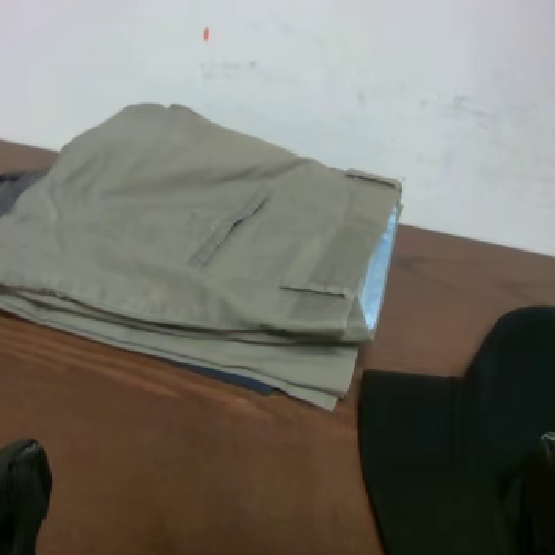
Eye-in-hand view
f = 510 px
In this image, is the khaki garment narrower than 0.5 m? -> Yes
